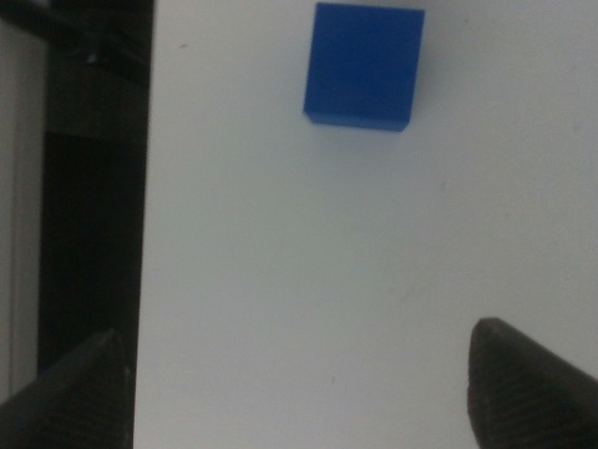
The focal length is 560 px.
- forward distance from fingertips along the gripper's pointing direction to the blue cube located at (368, 36): 0.158 m
- side shift to align with the blue cube located at (368, 36): 0.033 m to the right
